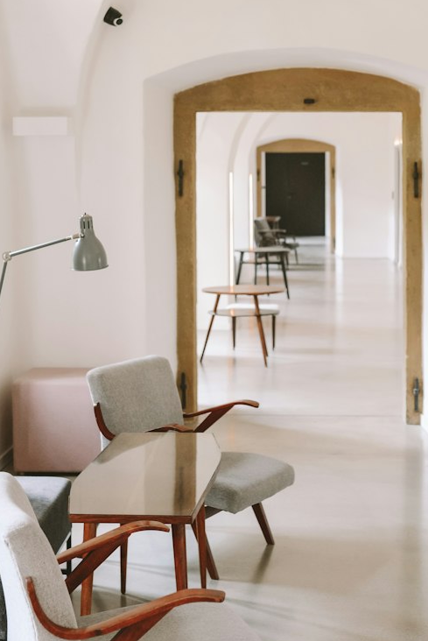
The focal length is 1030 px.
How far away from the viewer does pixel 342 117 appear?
21840 mm

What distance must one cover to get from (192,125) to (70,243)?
151 centimetres

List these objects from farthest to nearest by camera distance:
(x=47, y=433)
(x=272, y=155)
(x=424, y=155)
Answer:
1. (x=272, y=155)
2. (x=424, y=155)
3. (x=47, y=433)

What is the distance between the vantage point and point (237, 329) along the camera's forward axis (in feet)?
43.2

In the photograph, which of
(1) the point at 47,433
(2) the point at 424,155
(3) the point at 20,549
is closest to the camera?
(3) the point at 20,549

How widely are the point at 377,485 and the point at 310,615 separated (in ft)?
6.51

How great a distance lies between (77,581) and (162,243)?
424 centimetres

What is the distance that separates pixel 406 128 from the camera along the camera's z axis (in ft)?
25.4

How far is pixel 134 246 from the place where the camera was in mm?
7063

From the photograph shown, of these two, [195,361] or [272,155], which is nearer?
[195,361]

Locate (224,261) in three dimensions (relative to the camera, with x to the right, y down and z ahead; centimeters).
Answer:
(14, -77, 1341)

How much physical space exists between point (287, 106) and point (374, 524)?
133 inches

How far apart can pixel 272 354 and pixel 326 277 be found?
818cm

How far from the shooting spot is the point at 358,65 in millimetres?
7302

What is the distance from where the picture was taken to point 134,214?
704cm

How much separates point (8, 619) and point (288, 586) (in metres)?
1.87

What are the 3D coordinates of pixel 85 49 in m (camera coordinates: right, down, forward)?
(-0.83, -1.74, 6.53)

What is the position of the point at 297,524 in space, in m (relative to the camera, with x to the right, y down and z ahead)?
(0.45, 1.10, 5.72)

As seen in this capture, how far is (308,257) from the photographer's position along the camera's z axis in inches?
908

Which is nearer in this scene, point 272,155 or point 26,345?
point 26,345

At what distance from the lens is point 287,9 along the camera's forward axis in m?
6.79

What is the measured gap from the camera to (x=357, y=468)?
6810 mm

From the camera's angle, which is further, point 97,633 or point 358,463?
point 358,463
